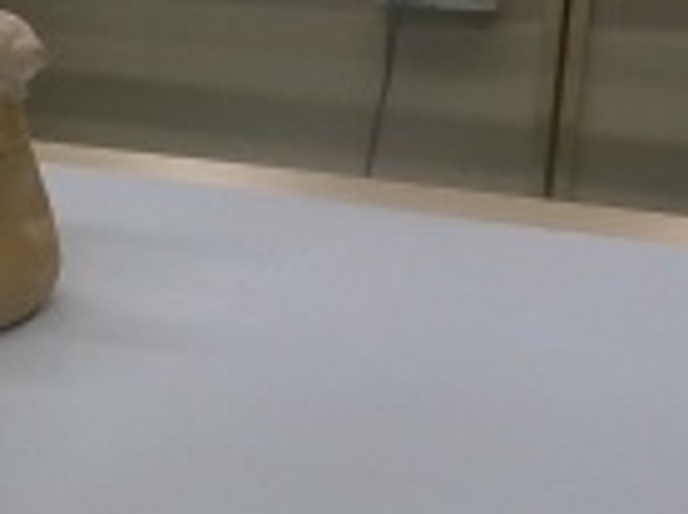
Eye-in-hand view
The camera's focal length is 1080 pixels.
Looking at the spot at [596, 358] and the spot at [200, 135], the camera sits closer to the spot at [596, 358].
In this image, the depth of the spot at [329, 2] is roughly 1.57 m.
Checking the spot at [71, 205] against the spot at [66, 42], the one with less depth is the spot at [71, 205].
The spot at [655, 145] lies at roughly 1.53 m from the camera.
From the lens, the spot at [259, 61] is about 1.63 m away.
